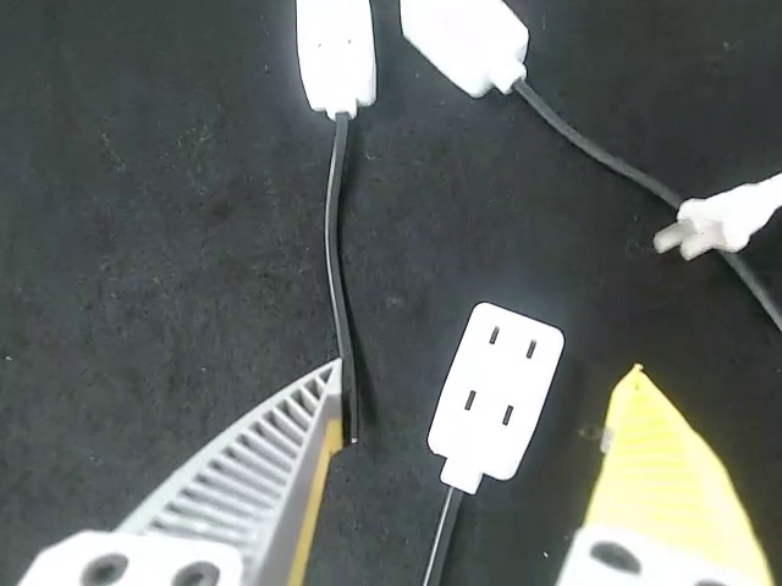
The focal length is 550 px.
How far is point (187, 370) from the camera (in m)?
0.20
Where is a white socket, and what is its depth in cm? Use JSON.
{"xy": [496, 409], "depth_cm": 16.4}
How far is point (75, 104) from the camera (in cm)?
23.8
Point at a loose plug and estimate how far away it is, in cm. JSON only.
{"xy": [720, 220], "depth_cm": 17.4}
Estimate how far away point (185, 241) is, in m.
0.21
